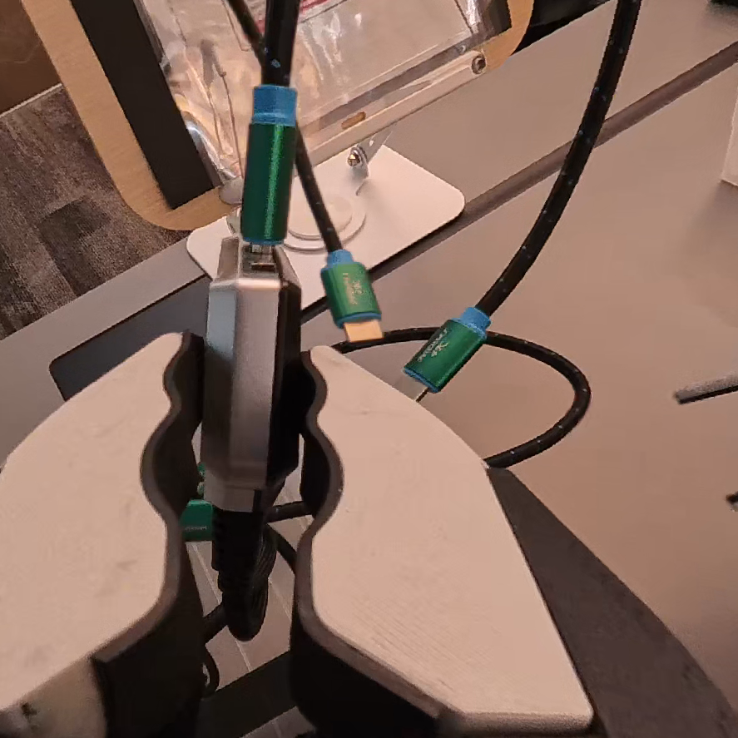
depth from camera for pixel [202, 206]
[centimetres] Approx. 44.7 centimetres
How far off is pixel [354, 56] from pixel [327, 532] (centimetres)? Approx. 44.7 centimetres
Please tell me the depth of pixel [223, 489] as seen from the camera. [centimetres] Approx. 12.3 centimetres
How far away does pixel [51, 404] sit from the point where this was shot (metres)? Approx. 0.520 metres
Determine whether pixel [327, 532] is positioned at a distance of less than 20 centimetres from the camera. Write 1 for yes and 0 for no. 1
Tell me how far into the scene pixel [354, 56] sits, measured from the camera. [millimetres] Approx. 466 millimetres
